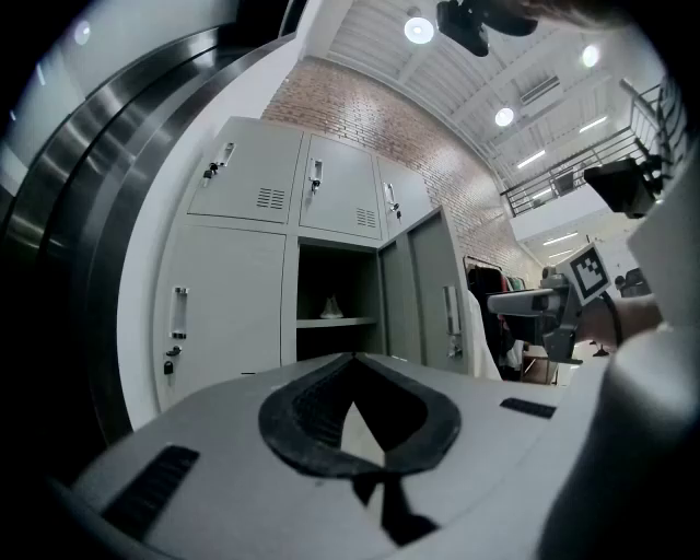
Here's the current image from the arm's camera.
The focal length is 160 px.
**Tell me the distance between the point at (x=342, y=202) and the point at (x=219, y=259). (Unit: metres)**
around 0.371 metres

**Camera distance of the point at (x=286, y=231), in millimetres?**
around 389 millimetres

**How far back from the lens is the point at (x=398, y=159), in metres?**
around 1.441 metres

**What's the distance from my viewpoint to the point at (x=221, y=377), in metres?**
around 0.257 metres

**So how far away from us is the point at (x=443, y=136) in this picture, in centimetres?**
around 249.1 centimetres

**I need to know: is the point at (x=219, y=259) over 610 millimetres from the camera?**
no

